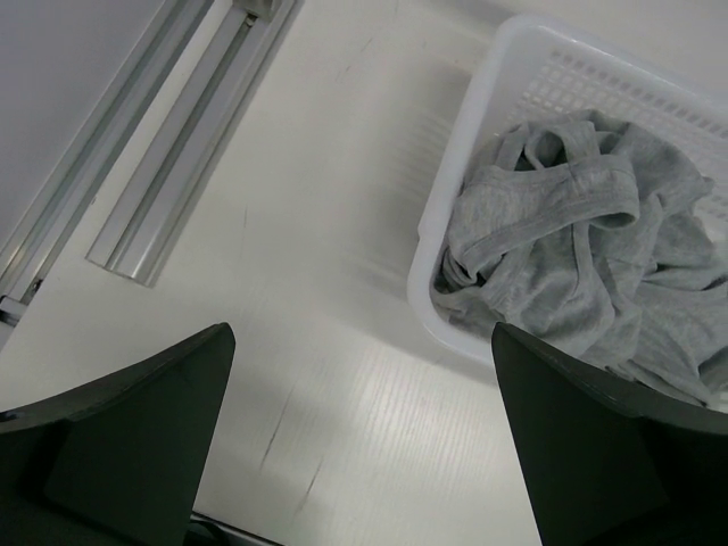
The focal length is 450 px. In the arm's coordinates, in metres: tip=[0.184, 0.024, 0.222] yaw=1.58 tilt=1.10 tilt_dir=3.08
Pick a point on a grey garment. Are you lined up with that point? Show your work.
Grey garment: pixel (580, 247)
Where the gripper would land if it went straight down: (327, 358)
Gap right in the picture ≈ 0.163 m
Gap up in the picture ≈ 0.071 m
Picture right, in the arm's axes = (cos(yaw), sin(yaw)) = (cos(1.58), sin(1.58)) = (-0.009, 1.000)
Picture up, in the arm's axes = (-sin(yaw), cos(yaw)) = (-1.000, -0.009)
Move = gap right × picture right + gap up × picture up = 0.163 × (-0.009, 1.000) + 0.071 × (-1.000, -0.009) = (-0.072, 0.162) m
Target = tip + move = (0.184, 0.024) + (-0.072, 0.162) = (0.112, 0.186) m
Distance to move = √((-0.072)² + 0.162²) = 0.177 m
Lined up (within 0.02 m)? 0.177 ≥ 0.02, so no
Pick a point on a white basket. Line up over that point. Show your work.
White basket: pixel (544, 68)
Where the gripper would land if it went straight down: (327, 358)
Gap right in the picture ≈ 0.166 m
Gap up in the picture ≈ 0.228 m
Picture right, in the arm's axes = (cos(yaw), sin(yaw)) = (cos(1.58), sin(1.58)) = (-0.009, 1.000)
Picture up, in the arm's axes = (-sin(yaw), cos(yaw)) = (-1.000, -0.009)
Move = gap right × picture right + gap up × picture up = 0.166 × (-0.009, 1.000) + 0.228 × (-1.000, -0.009) = (-0.229, 0.164) m
Target = tip + move = (0.184, 0.024) + (-0.229, 0.164) = (-0.045, 0.188) m
Distance to move = √((-0.229)² + 0.164²) = 0.282 m
Already lined up (within 0.02 m)? 0.282 ≥ 0.02, so no
